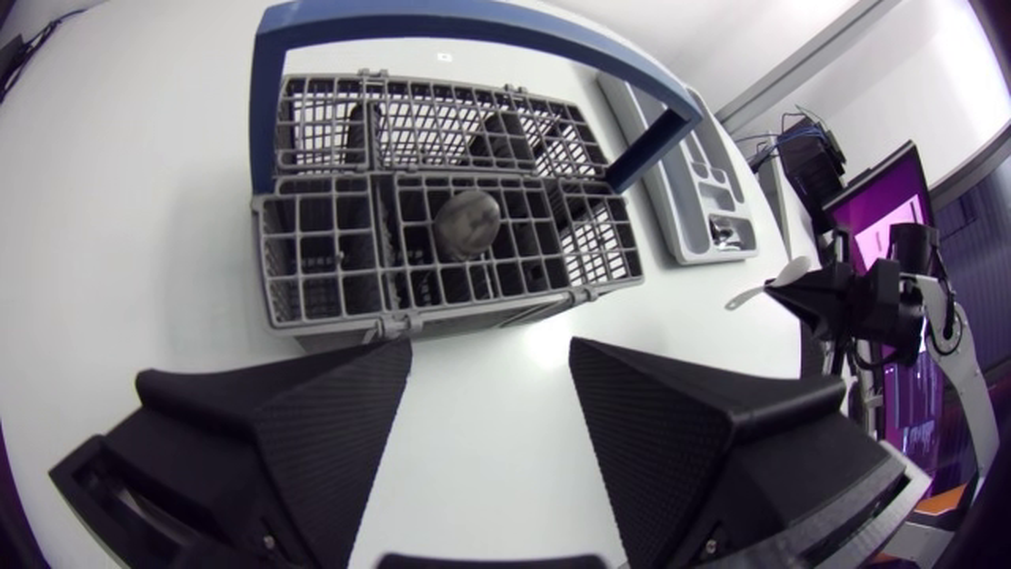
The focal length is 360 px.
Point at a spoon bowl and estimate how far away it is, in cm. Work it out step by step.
Location: (471, 222)
Edges: (449, 255), (485, 193)
Size in the image = sqrt((485 - 449)**2 + (255 - 193)**2) = 72 px
True size ~ 3.3 cm
Distance from the camera = focal length * true size / size in the image = 360 * 3.3 / 72 = 16.5 cm
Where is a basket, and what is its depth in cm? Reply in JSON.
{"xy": [443, 206], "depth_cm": 16.4}
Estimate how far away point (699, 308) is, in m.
0.423
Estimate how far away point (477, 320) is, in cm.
21.8
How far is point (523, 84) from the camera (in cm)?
43.6
